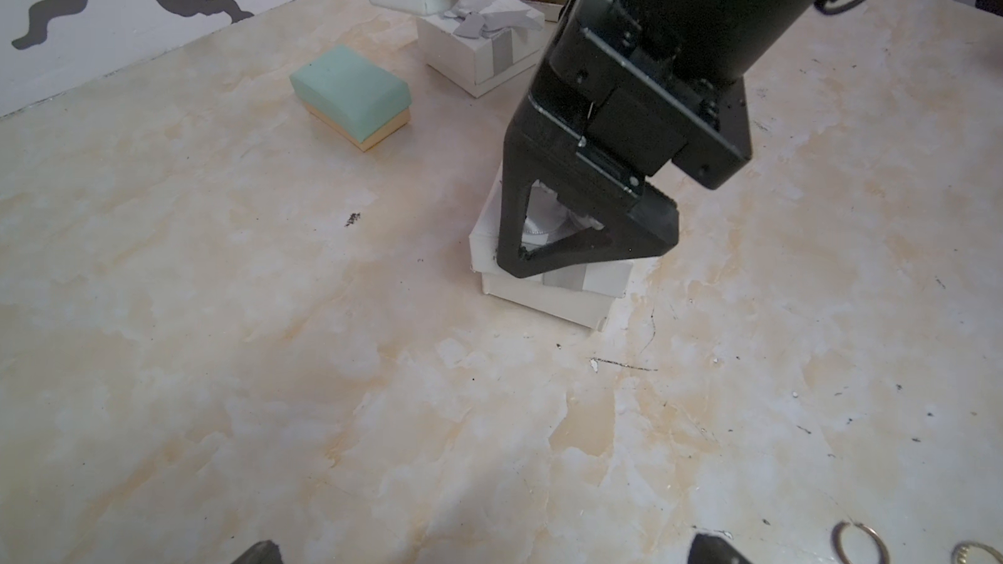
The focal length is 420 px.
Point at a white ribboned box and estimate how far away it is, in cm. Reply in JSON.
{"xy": [482, 60], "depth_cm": 32.6}
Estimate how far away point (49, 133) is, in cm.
33.8
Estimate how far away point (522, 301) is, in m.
0.241
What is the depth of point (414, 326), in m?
0.243
